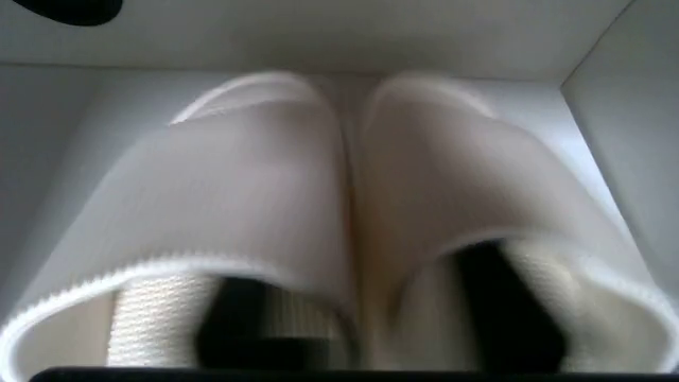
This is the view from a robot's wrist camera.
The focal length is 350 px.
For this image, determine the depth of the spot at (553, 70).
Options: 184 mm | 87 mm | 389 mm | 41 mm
184 mm
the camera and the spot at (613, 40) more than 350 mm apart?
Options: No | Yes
No
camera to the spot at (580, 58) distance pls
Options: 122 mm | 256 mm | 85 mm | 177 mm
177 mm
